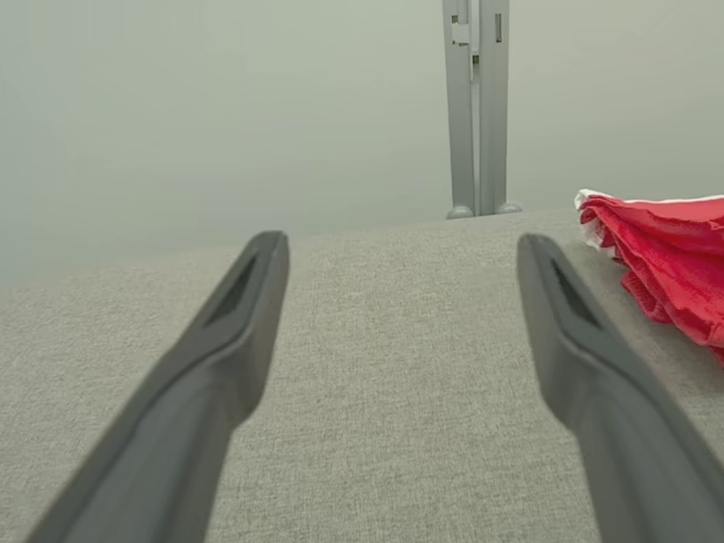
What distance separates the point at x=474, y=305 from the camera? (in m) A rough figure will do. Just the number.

0.37

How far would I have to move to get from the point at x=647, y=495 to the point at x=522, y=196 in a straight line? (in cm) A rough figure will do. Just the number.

77

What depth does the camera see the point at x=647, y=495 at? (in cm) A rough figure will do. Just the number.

7

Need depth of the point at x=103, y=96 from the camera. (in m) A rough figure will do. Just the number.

0.72

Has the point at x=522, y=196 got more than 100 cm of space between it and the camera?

No.

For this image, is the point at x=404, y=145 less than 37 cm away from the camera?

No.

